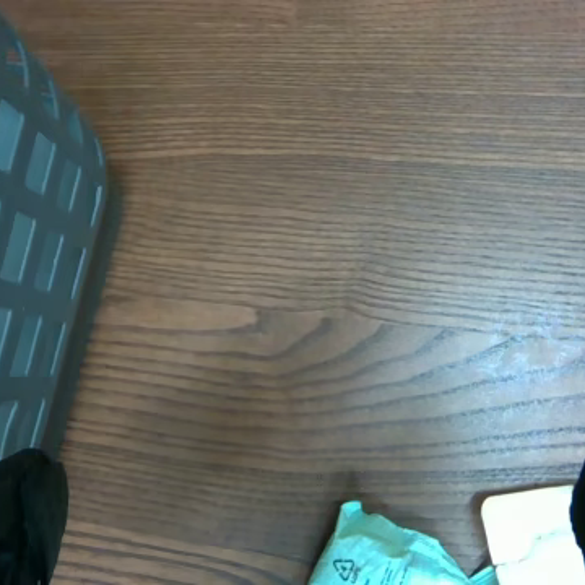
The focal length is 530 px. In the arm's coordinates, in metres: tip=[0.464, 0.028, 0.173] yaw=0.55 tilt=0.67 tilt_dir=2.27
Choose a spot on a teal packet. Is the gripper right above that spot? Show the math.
Teal packet: pixel (381, 553)
Spot straight below the gripper: (353, 432)
Error right in the picture ≈ 0.014 m
Error up in the picture ≈ -0.052 m
Picture right, in the arm's axes = (cos(yaw), sin(yaw)) = (cos(0.55), sin(0.55)) = (0.853, 0.523)
Picture up, in the arm's axes = (-sin(yaw), cos(yaw)) = (-0.523, 0.853)
Move = error right × picture right + error up × picture up = 0.014 × (0.853, 0.523) + (-0.052) × (-0.523, 0.853) = (0.039, -0.037) m
Goal = tip + move = (0.464, 0.028) + (0.039, -0.037) = (0.503, -0.009) m
Distance to move = √(0.039² + (-0.037)²) = 0.054 m
Lined up (within 0.02 m)? 0.054 ≥ 0.02, so no
